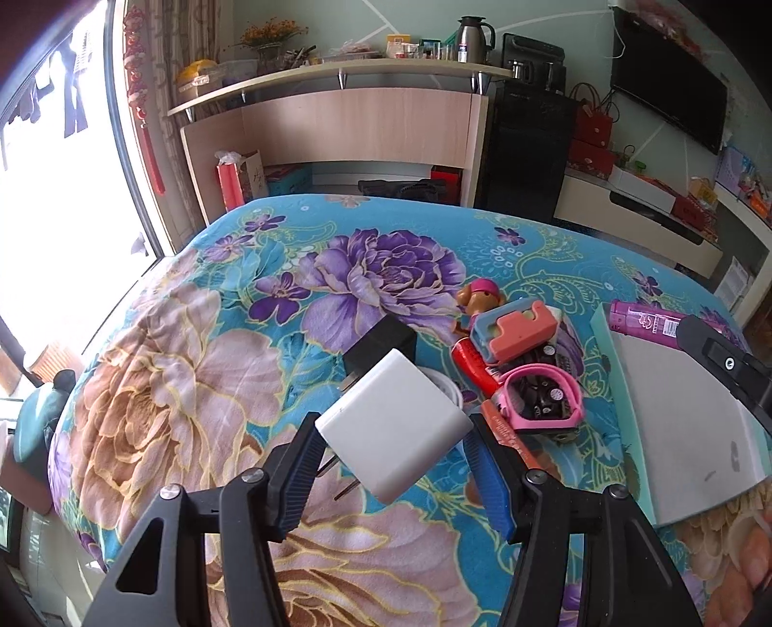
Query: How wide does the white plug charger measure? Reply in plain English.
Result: Looks like 0.041 metres.
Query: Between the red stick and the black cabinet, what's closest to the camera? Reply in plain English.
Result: Going with the red stick.
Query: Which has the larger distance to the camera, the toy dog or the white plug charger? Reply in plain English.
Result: That would be the toy dog.
